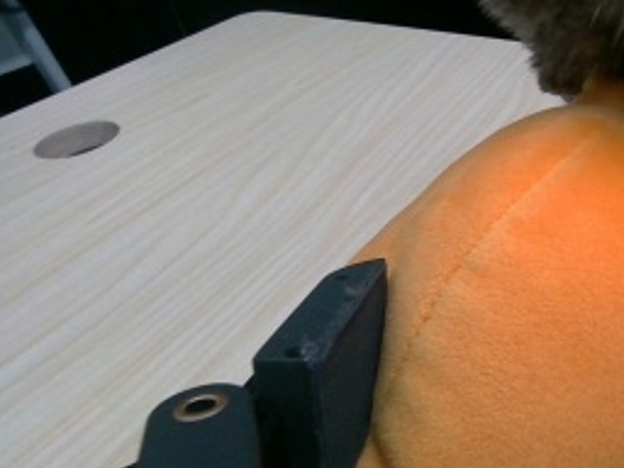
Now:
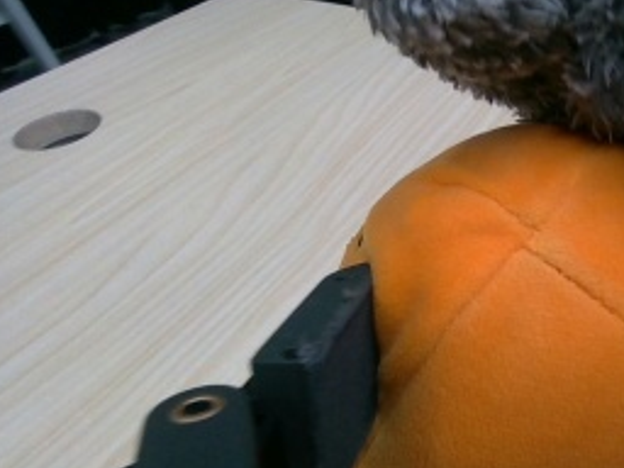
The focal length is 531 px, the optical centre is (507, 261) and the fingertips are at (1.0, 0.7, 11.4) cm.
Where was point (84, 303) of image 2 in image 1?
[98, 298]
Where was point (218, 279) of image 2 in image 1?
[232, 272]
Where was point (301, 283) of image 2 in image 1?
[315, 274]
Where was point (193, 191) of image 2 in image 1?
[209, 191]
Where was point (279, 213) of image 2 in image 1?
[293, 209]
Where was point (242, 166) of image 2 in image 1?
[257, 167]
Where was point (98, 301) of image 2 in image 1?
[113, 295]
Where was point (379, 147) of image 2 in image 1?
[394, 145]
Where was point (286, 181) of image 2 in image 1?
[301, 179]
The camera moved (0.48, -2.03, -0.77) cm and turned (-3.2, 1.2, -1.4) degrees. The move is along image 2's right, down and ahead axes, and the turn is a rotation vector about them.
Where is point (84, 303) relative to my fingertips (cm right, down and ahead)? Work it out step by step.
In image 1: (98, 298)
Lens distortion: small
Corrected for the turn = (98, 298) rotated by (3.2, -1.2, 1.4) degrees = (80, 258)
Parallax in y = 258 − 303 = -45 px
Pixels from centre = 258 − 261 = -3 px
Depth = (focal length × move down − pixels from centre × move ahead) / parallax = (531 × (-2.03) − (-3) × (-0.77)) / (-45) = (-1077.93 − 2.31) / (-45) = -1080.24 / (-45) = 24.0 cm
Right of the camera ≈ -19.4 cm
Down from the camera ≈ 1.9 cm
Offset = (right, down, depth) − fingertips = (-19.4, 1.9, 24.0) − (1.0, 0.7, 11.4) = (-20.4, 1.2, 12.6) cm
Between the fingers? no
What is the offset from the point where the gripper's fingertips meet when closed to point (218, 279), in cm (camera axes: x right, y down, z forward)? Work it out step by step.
In image 1: (232, 272)
Lens distortion: small
Corrected for the turn = (232, 272) rotated by (3.2, -1.2, 1.4) degrees = (218, 235)
Parallax in y = 235 − 279 = -44 px
Pixels from centre = 235 − 261 = -26 px
Depth = (focal length × move down − pixels from centre × move ahead) / parallax = (531 × (-2.03) − (-26) × (-0.77)) / (-44) = (-1077.93 − 20.02) / (-44) = -1097.95 / (-44) = 25.0 cm
Right of the camera = (x − centre x) × depth / focal length = (218 − 507) × 25.0 / 531 = -13.6 cm
Down from the camera = (y − centre y) × depth / focal length = (279 − 261) × 25.0 / 531 = 0.8 cm
Offset = (right, down, depth) − fingertips = (-13.6, 0.8, 25.0) − (1.0, 0.7, 11.4) = (-14.6, 0.1, 13.6) cm
Between the fingers? no
